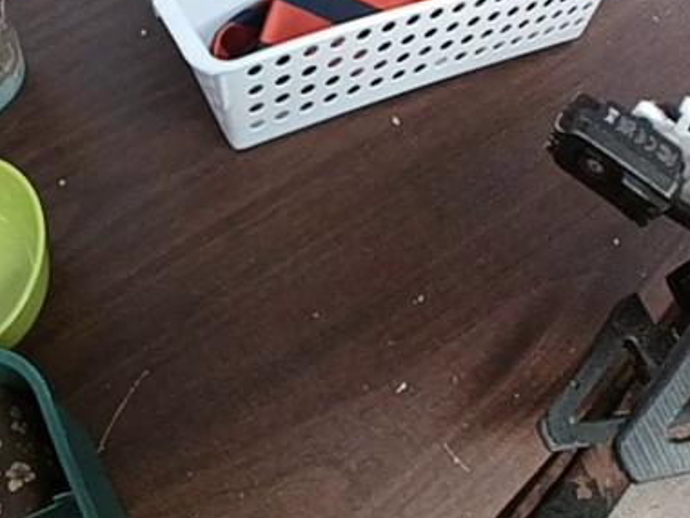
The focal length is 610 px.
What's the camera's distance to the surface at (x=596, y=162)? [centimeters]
Depth: 21.8 cm.
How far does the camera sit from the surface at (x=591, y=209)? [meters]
0.351 m.
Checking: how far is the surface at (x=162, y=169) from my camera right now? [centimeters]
Roughly 33.4 cm.
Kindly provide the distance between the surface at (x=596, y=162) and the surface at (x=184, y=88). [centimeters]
Somewhere around 25.1 cm.
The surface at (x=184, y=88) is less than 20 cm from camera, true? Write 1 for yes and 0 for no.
0
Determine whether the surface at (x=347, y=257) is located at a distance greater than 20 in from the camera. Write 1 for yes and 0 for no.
0
